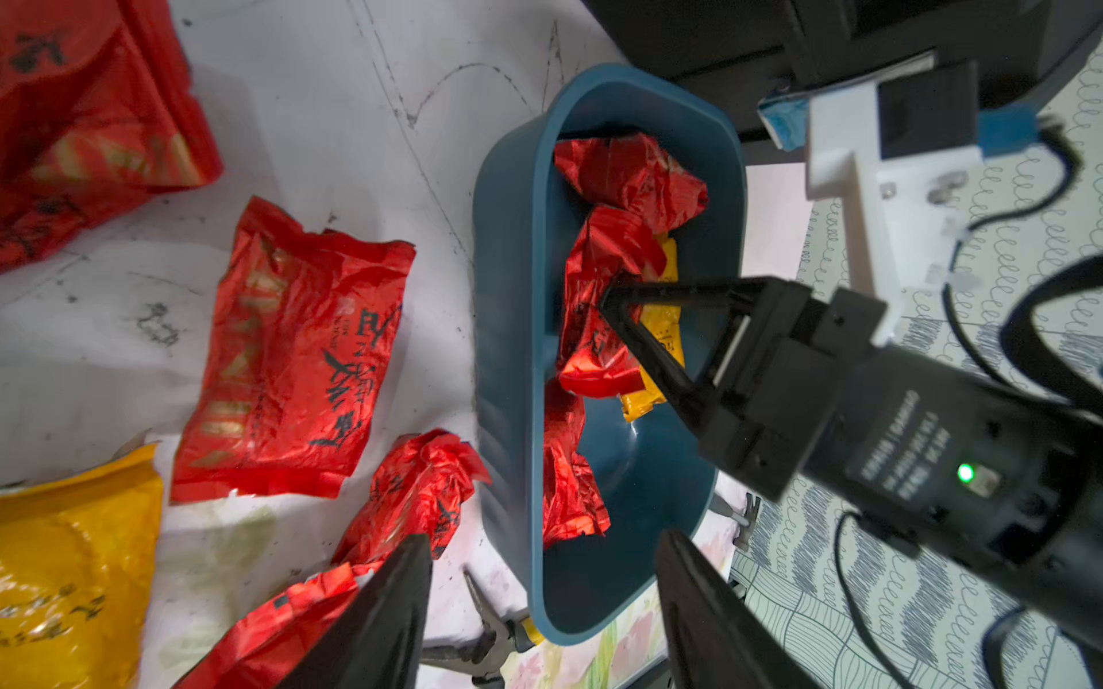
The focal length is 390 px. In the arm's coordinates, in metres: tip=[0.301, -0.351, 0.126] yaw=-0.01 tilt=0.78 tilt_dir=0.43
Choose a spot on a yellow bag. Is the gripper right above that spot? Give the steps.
Yellow bag: at (105, 563)
Where the gripper would land: (430, 462)
Gap right in the image ≈ -0.083 m
Gap up in the image ≈ -0.005 m
Image right, in the arm's axes = (cos(yaw), sin(yaw)) = (cos(-0.01), sin(-0.01)) = (1.000, -0.010)
Image up, in the arm's axes = (-sin(yaw), cos(yaw)) = (0.010, 1.000)
Move = gap right · image right + gap up · image up = -0.083 · (1.000, -0.010) + (-0.005) · (0.010, 1.000) = (-0.083, -0.004) m
New position = tip + move = (0.301, -0.351) + (-0.083, -0.004) = (0.218, -0.355) m
Length of the move = √((-0.083)² + (-0.004)²) = 0.083 m
Lined up (within 0.02 m)? 0.083 ≥ 0.02, so no
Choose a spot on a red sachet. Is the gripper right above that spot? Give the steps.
Red sachet: at (308, 305)
Where the gripper would land: (430, 462)
Gap right in the image ≈ -0.031 m
Gap up in the image ≈ 0.055 m
Image right, in the arm's axes = (cos(yaw), sin(yaw)) = (cos(-0.01), sin(-0.01)) = (1.000, -0.010)
Image up, in the arm's axes = (-sin(yaw), cos(yaw)) = (0.010, 1.000)
Move = gap right · image right + gap up · image up = -0.031 · (1.000, -0.010) + 0.055 · (0.010, 1.000) = (-0.030, 0.055) m
New position = tip + move = (0.301, -0.351) + (-0.030, 0.055) = (0.271, -0.296) m
Length of the move = √((-0.030)² + 0.055²) = 0.063 m
Lined up (within 0.02 m)? 0.063 ≥ 0.02, so no
